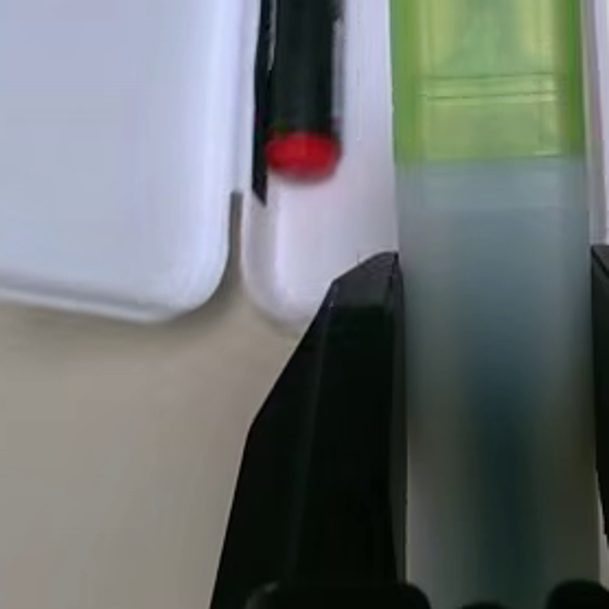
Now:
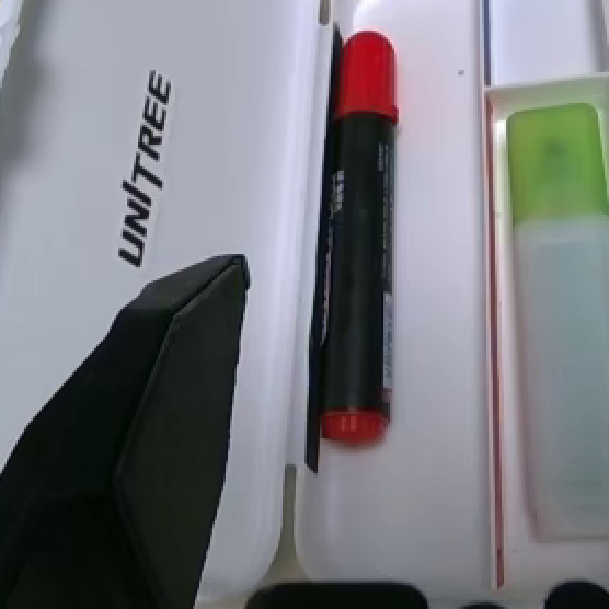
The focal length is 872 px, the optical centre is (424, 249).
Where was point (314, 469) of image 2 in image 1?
[262, 199]
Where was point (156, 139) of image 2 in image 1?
out of view
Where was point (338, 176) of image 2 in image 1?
out of view
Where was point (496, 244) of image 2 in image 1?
out of view
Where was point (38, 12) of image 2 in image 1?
out of view
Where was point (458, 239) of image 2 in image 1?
out of view
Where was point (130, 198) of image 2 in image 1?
out of view
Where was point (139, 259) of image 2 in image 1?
out of view
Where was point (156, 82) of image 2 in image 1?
out of view
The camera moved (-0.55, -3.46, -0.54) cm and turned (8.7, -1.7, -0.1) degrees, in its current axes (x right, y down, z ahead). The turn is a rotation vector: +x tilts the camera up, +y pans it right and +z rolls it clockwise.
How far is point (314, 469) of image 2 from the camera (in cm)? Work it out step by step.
Same point in image 1: (262, 199)
Lens distortion: small
Corrected for the turn = (262, 199) rotated by (-8.7, 1.7, 0.1) degrees = (288, 331)
Parallax in y = 331 − 469 = -138 px
Pixels from centre = 331 − 249 = 82 px
Depth = (focal length × move down − pixels from centre × move ahead) / parallax = (872 × (-3.46) − 82 × (-0.54)) / (-138) = (-3017.12 − (-44.28)) / (-138) = -2972.84 / (-138) = 21.5 cm
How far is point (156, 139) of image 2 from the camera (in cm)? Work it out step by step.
Same point in image 1: out of view, so can't triangulate
Depth ≈ 21.2 cm
